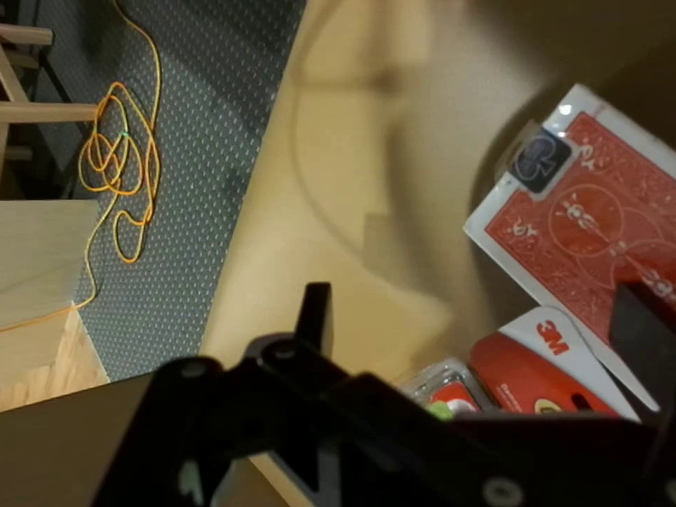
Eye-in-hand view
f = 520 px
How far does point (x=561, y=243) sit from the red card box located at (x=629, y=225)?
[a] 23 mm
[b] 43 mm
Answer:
[a]
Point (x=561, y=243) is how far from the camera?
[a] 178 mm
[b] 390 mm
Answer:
[a]
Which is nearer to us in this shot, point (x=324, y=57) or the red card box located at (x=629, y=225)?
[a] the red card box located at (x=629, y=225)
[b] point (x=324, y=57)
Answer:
[a]
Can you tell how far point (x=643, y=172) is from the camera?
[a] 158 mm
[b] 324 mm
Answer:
[a]
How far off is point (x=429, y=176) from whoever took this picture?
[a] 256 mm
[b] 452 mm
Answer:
[a]
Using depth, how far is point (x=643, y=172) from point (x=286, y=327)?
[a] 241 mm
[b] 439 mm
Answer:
[a]
